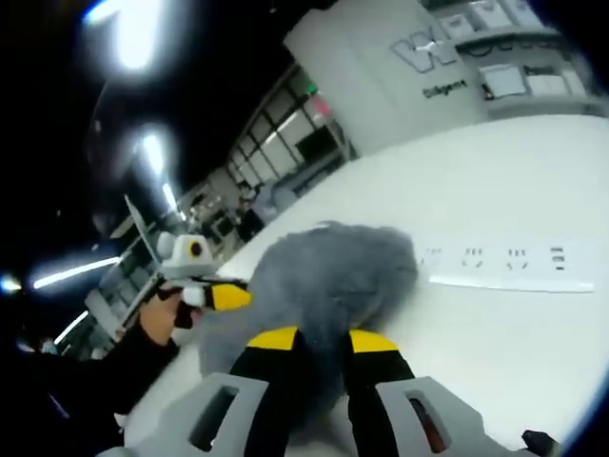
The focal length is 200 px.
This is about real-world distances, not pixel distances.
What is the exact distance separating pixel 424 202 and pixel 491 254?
0.476 feet

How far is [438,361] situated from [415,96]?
2.390 metres

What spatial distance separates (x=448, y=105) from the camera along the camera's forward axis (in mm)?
1433

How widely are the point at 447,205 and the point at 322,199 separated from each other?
1.307 ft

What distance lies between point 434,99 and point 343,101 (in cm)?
106.8

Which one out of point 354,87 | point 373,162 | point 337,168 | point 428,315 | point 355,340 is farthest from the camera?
point 337,168

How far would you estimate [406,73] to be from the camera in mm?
1457

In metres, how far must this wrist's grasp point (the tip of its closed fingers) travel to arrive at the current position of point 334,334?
0.019

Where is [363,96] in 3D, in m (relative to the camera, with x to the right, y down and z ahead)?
(0.508, -1.620, 1.873)

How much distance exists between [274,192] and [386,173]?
6.167 ft

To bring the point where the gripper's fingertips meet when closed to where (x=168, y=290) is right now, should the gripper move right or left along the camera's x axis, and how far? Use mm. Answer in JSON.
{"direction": "left", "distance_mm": 224}

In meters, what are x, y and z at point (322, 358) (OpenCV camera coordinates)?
(0.002, 0.068, 0.100)

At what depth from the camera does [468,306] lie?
0.108 metres

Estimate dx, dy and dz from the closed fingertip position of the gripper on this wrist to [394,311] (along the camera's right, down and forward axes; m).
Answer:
(0.049, 0.004, 0.018)

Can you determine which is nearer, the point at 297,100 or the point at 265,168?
the point at 297,100

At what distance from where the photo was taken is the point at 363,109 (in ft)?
6.512

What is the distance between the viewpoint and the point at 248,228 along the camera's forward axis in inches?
121.78

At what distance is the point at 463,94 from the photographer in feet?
4.042

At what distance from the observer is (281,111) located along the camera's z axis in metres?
3.418

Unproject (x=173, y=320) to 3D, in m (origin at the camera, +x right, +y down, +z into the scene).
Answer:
(-0.235, 0.135, 0.245)

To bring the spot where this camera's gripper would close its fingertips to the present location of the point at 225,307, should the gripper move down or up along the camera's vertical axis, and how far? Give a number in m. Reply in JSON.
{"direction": "down", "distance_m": 0.024}

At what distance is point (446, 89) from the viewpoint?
4.334 ft

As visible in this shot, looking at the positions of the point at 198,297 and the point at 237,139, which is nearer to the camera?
the point at 198,297

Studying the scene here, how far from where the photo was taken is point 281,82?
2.803 metres

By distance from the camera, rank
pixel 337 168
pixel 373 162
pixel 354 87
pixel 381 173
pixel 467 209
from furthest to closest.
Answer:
pixel 337 168
pixel 354 87
pixel 373 162
pixel 381 173
pixel 467 209

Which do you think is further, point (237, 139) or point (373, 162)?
point (237, 139)

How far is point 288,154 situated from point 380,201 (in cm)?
419.9
